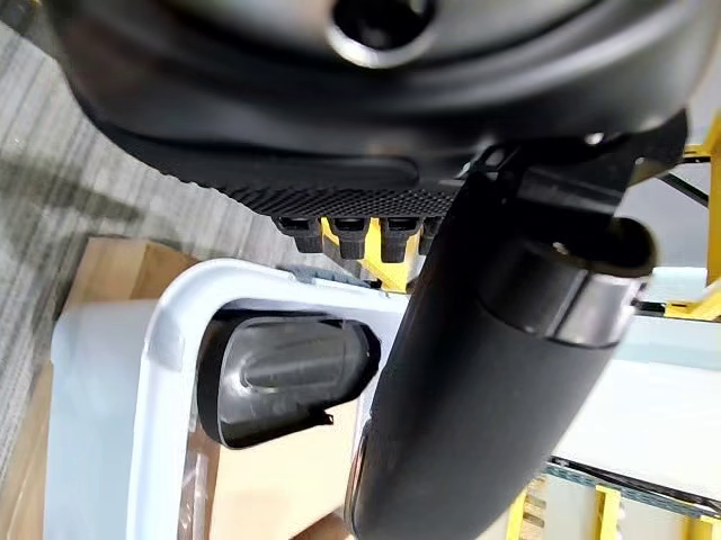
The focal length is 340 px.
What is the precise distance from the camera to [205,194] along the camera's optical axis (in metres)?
0.716

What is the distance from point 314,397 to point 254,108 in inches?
18.08

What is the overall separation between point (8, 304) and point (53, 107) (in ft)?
0.963

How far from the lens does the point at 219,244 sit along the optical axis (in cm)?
76.1

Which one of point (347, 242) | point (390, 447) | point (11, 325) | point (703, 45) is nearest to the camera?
point (703, 45)

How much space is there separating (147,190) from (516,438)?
2.409 ft

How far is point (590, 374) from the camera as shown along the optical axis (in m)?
0.066

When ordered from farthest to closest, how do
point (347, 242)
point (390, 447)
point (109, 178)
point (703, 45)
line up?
point (109, 178), point (347, 242), point (390, 447), point (703, 45)

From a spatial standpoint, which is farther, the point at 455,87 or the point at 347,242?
the point at 347,242

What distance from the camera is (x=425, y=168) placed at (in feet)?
0.202

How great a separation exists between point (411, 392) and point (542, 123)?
5.8 cm

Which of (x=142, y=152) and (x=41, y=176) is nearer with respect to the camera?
(x=142, y=152)

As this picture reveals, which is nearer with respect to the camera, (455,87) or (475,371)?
(455,87)

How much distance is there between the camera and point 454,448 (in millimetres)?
76

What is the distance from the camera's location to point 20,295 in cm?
48.1

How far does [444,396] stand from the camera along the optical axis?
2.83 inches

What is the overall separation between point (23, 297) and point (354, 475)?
63.3 centimetres

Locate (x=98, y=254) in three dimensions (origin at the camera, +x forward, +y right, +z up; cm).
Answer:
(52.2, -42.8, 4.6)

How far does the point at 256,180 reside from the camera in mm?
69

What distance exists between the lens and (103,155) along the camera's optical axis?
0.552 m

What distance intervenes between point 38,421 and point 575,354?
2.414 ft

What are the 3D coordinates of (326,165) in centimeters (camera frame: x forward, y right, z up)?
(6.1, -0.9, 2.1)

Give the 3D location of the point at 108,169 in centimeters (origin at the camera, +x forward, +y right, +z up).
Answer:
(56.2, -44.5, 19.3)
